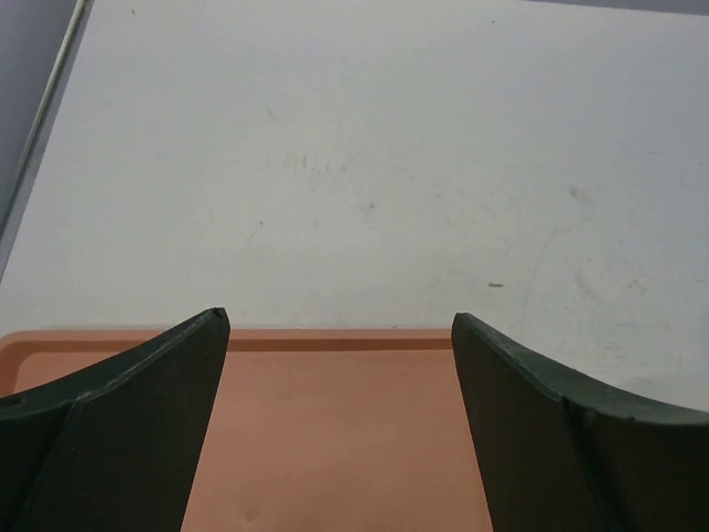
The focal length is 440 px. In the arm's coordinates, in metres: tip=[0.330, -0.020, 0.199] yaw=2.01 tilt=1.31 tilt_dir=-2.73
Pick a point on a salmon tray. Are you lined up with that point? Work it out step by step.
Salmon tray: pixel (334, 444)
Where the gripper would land if lowered straight down: (325, 395)
Error right in the picture ~ 0.006 m
Error up in the picture ~ -0.032 m
Picture right, in the arm's axes = (cos(yaw), sin(yaw)) = (cos(2.01), sin(2.01)) = (-0.425, 0.905)
Picture up, in the arm's axes = (-sin(yaw), cos(yaw)) = (-0.905, -0.425)
Move = error right * picture right + error up * picture up = 0.006 * (-0.425, 0.905) + (-0.032) * (-0.905, -0.425) = (0.026, 0.019) m
Target = tip + move = (0.330, -0.020) + (0.026, 0.019) = (0.356, -0.001) m
Length of the move = sqrt(0.026**2 + 0.019**2) = 0.032 m
Lined up (within 0.02 m)? 0.032 >= 0.02, so no
